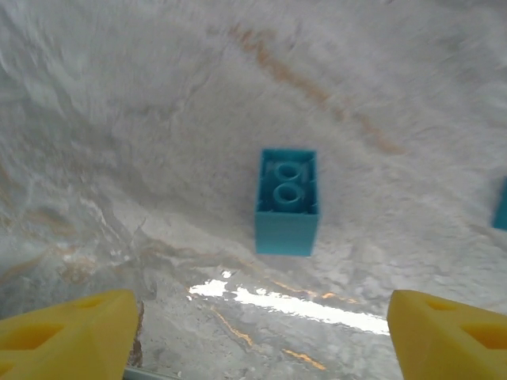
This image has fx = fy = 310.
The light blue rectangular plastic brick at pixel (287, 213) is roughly 3.0 cm across.
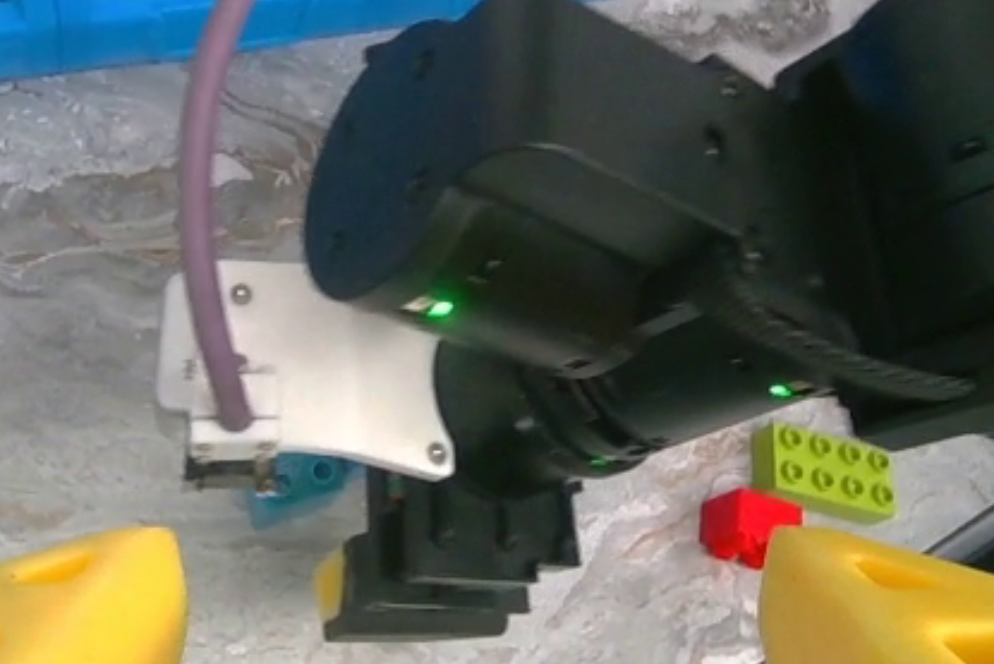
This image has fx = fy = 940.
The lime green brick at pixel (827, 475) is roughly 3.4 cm across.
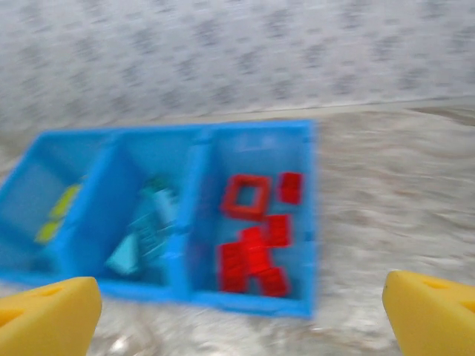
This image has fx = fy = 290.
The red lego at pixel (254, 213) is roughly 6.7 cm across.
